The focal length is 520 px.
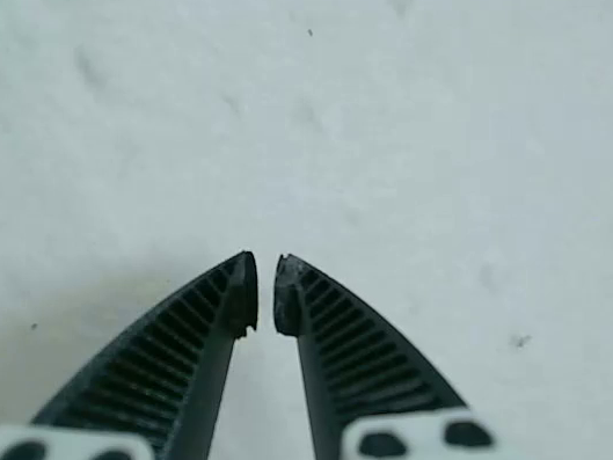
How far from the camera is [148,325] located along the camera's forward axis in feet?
0.34

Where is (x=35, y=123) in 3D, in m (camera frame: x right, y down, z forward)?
(-0.074, -0.029, 0.139)

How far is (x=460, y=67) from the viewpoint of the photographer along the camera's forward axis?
17.7 centimetres

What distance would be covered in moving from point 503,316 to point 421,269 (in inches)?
1.21

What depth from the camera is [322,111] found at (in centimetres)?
16.2

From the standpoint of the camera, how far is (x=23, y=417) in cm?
13.0

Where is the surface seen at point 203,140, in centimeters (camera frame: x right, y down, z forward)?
(-3.0, -2.6, 15.1)

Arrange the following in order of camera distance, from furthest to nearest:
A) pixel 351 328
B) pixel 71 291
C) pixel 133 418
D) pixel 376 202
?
pixel 376 202
pixel 71 291
pixel 351 328
pixel 133 418

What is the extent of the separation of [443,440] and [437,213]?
0.10m

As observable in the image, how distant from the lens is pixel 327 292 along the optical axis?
4.58 inches

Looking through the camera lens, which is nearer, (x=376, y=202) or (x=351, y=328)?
(x=351, y=328)

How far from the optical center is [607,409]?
17.6 centimetres

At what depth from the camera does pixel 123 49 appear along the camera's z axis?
5.82 inches

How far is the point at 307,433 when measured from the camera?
0.490 feet

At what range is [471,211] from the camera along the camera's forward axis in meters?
0.17

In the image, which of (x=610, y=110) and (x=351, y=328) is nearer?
(x=351, y=328)

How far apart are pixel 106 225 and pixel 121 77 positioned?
0.141 ft

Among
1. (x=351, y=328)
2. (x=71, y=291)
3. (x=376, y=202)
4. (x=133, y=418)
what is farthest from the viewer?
(x=376, y=202)

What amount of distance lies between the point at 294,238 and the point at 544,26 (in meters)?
0.12

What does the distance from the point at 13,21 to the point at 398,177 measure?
121 mm

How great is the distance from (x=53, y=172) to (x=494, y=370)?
141 millimetres

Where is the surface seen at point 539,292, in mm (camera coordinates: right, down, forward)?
(74, 20, 174)
